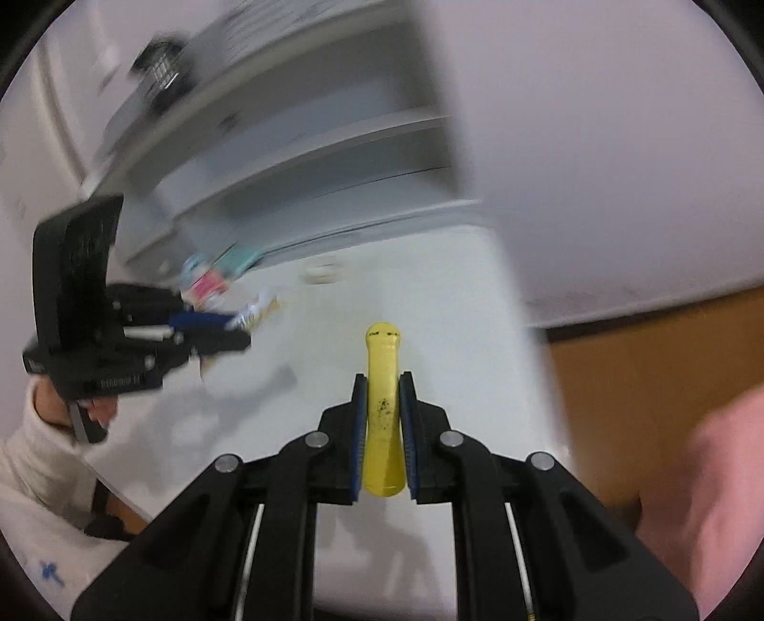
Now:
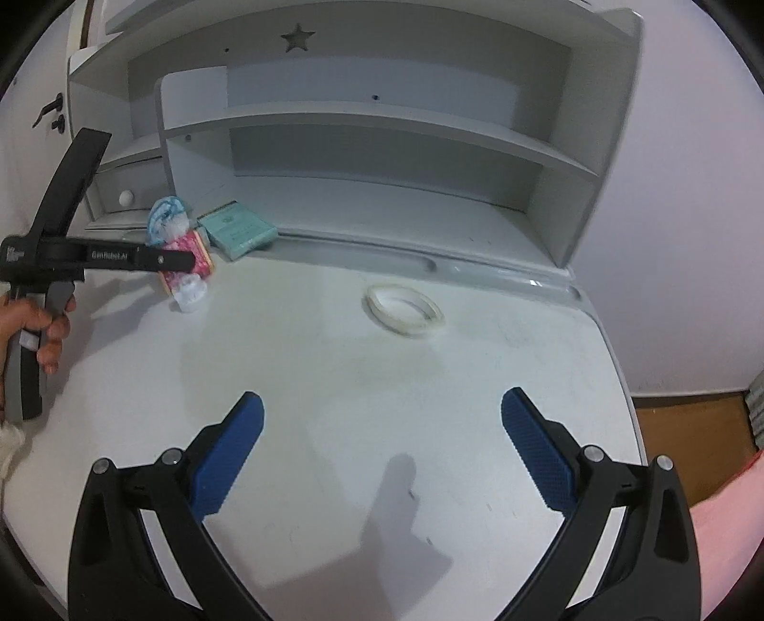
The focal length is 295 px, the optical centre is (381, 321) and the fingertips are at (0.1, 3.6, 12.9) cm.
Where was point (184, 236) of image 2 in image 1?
[202, 276]
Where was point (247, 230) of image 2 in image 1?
[243, 258]
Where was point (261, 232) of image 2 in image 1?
[251, 256]
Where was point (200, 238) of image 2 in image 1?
[216, 272]
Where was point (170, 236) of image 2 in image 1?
[195, 279]
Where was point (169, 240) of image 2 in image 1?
[194, 282]
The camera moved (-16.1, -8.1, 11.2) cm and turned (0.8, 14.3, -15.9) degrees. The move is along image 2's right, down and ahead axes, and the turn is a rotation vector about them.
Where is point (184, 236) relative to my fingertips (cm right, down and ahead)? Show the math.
In image 1: (202, 276)
Lens distortion: too large to triangulate
Depth by eye ≈ 22.4 cm
Right of the camera ≈ -18.6 cm
Down from the camera ≈ -8.0 cm
From the fingertips = (right, down, depth) - fingertips = (-18.6, -8.0, 22.4) - (0.1, 3.6, 12.9) = (-18.7, -11.6, 9.5) cm
Is that point where the fingertips would close? no
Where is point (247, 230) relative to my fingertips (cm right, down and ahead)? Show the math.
In image 1: (243, 258)
Lens distortion: too large to triangulate
Depth by eye ≈ 26.0 cm
Right of the camera ≈ -13.2 cm
Down from the camera ≈ -8.9 cm
From the fingertips = (right, down, depth) - fingertips = (-13.2, -8.9, 26.0) - (0.1, 3.6, 12.9) = (-13.3, -12.5, 13.1) cm
Is that point where the fingertips would close? no
